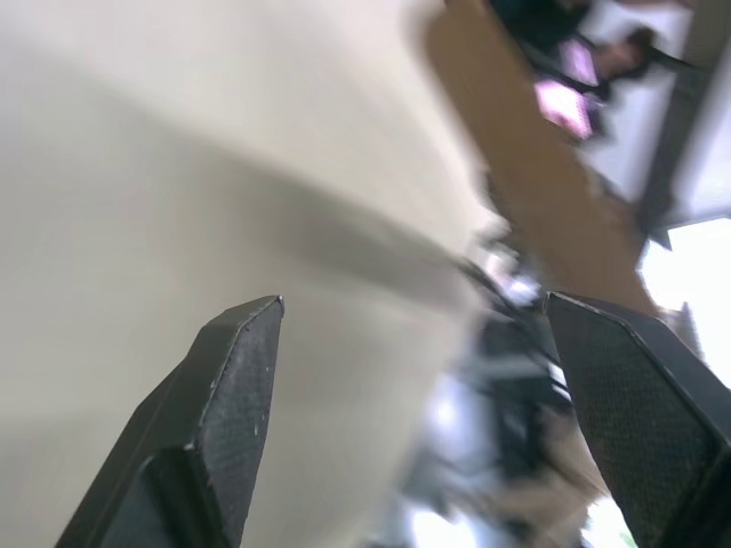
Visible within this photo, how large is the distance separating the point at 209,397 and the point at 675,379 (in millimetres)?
65

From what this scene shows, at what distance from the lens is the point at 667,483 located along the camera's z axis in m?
0.06

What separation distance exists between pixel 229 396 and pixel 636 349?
6.3 centimetres

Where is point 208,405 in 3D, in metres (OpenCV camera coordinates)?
(-0.021, 0.018, 0.061)

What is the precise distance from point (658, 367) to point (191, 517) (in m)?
0.07

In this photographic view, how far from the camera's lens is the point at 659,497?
0.06 meters

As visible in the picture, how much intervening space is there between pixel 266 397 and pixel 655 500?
6.6cm

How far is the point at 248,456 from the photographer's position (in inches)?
2.87

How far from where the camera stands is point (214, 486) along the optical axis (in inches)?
2.36

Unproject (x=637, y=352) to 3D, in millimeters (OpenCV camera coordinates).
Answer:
(42, 12, 69)

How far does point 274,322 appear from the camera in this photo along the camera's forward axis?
0.09 m

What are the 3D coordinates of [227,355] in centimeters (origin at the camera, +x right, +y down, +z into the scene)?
(-2.1, 1.2, 6.8)

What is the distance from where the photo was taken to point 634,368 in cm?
7.0

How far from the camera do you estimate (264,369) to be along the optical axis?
0.09m

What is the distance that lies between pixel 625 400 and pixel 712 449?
1.5 centimetres

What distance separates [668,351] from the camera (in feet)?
0.22

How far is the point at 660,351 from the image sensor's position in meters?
0.07
